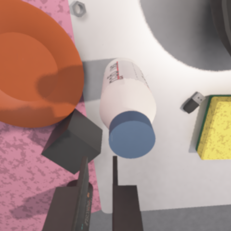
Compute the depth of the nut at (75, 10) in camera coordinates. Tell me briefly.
191 mm or so.
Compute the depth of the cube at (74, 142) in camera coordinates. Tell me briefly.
218 mm or so.
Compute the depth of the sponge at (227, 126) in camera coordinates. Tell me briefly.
240 mm or so.
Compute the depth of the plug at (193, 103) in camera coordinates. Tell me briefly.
240 mm or so.
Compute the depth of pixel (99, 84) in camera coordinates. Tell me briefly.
236 mm or so.
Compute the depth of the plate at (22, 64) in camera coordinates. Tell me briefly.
220 mm or so.
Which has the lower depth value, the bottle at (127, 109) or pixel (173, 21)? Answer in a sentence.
The nearer one is the bottle at (127, 109).
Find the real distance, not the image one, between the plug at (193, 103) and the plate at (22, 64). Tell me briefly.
Straight line: 214 mm.
